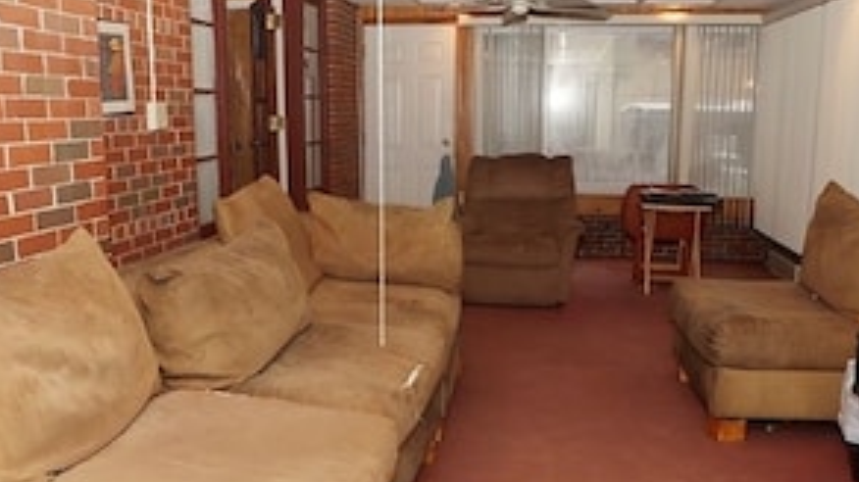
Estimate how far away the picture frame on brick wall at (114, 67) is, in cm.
342.6
